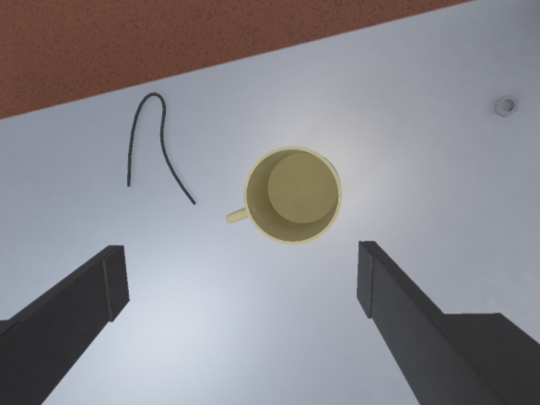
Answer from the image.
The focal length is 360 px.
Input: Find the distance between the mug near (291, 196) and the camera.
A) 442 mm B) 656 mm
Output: A
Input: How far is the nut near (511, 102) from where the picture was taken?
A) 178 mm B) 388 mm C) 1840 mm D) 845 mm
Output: B
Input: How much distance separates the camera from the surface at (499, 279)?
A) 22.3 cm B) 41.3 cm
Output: B
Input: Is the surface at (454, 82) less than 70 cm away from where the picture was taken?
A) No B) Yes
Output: B
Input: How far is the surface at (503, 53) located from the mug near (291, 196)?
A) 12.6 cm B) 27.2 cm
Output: B
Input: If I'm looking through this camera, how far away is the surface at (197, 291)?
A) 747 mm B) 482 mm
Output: B
